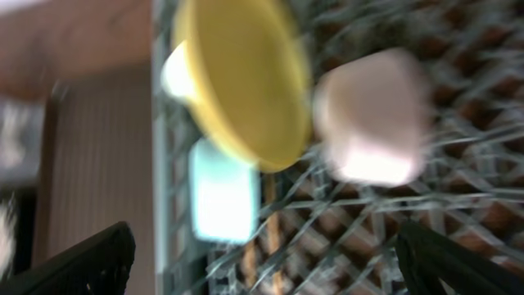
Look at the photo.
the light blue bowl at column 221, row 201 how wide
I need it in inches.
My estimate is 2.4 inches.
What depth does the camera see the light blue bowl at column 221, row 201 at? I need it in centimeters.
The light blue bowl at column 221, row 201 sits about 23.5 centimeters away.
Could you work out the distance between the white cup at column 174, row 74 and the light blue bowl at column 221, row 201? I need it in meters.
It's about 0.142 meters.
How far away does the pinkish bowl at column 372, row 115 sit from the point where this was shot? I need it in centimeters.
Maybe 18.8 centimeters.
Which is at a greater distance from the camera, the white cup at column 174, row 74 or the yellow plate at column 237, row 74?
The white cup is deeper.
